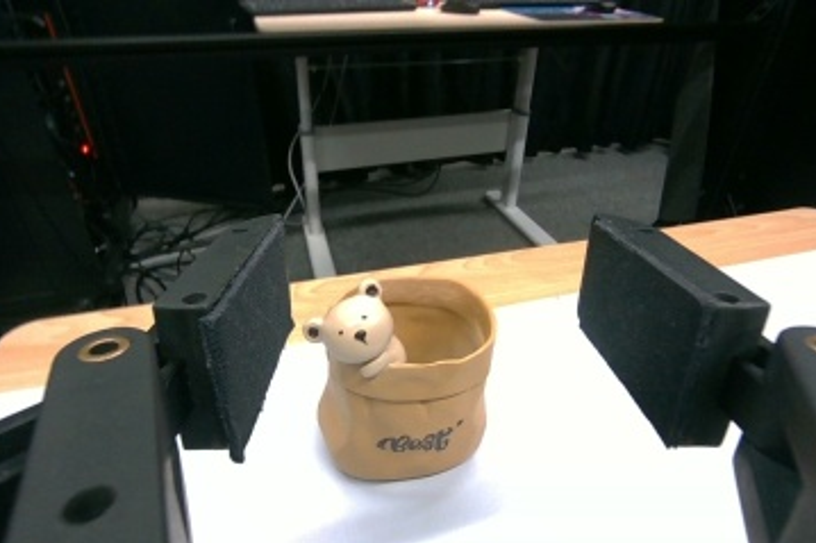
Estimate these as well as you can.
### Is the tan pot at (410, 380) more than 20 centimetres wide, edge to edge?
No

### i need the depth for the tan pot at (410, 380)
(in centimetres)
Approximately 20.5 centimetres

